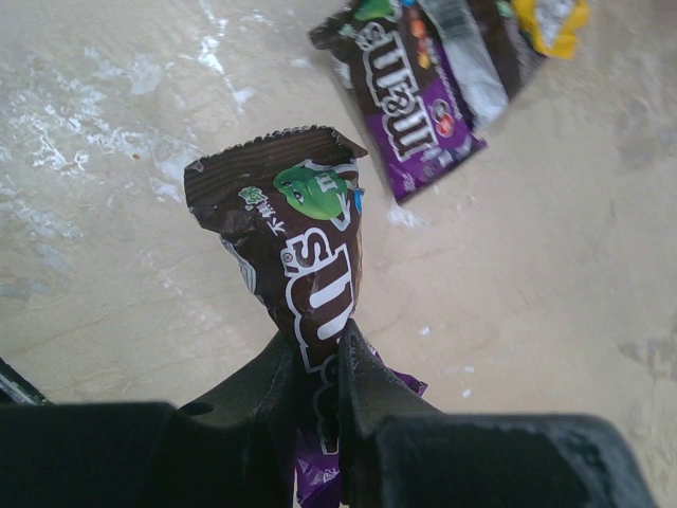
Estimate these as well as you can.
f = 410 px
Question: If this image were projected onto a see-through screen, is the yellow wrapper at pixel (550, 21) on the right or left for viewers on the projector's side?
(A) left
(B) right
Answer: (B)

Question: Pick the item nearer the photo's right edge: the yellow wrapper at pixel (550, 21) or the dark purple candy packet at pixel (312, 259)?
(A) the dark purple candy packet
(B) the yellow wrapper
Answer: (B)

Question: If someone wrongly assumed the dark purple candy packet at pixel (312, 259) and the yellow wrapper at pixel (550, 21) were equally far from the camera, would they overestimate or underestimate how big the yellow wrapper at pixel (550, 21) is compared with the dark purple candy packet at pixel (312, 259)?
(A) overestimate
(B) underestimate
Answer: (B)

